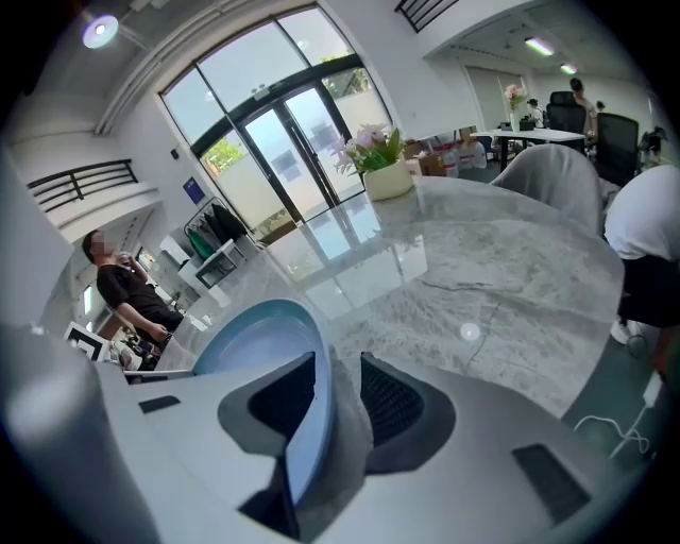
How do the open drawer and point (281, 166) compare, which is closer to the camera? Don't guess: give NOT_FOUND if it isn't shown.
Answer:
NOT_FOUND
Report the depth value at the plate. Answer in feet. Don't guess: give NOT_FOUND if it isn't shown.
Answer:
0.5
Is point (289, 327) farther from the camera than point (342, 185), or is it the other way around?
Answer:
point (342, 185)
